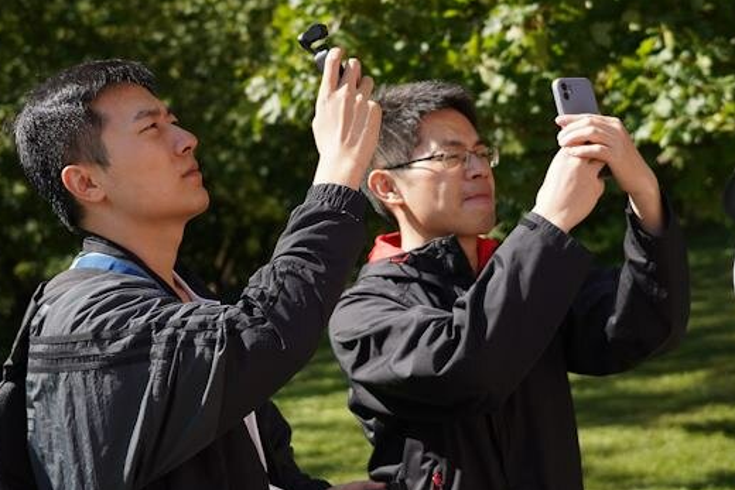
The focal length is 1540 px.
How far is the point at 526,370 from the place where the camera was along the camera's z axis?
2749mm

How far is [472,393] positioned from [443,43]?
590cm

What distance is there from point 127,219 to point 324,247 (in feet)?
1.32

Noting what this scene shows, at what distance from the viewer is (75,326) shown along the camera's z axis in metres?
2.31

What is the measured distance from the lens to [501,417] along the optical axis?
3.02 metres

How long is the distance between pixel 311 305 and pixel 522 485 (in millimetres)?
889

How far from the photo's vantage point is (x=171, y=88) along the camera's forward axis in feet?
53.8

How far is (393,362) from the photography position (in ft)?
9.44

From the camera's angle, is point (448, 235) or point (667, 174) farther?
point (667, 174)

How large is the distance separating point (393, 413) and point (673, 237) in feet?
2.11

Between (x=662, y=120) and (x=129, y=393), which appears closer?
(x=129, y=393)

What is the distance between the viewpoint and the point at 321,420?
37.5 feet

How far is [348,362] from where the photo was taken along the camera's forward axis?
3.07 m

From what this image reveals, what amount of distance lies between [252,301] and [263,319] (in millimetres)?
42

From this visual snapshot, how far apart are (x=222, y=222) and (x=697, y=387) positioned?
8072 mm

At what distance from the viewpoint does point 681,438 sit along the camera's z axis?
10348 mm

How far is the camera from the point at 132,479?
222 cm

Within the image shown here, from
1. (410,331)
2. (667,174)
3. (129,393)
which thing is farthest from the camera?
(667,174)

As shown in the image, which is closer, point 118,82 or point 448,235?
point 118,82

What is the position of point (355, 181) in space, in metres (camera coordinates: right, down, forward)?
(-0.02, -0.10, 2.43)

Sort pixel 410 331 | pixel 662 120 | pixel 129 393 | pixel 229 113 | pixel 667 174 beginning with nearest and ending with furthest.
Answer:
pixel 129 393 → pixel 410 331 → pixel 662 120 → pixel 667 174 → pixel 229 113

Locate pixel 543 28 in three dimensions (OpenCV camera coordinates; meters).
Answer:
(0.89, -1.10, 7.82)

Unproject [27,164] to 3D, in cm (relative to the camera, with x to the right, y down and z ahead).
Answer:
(-59, -14, 266)
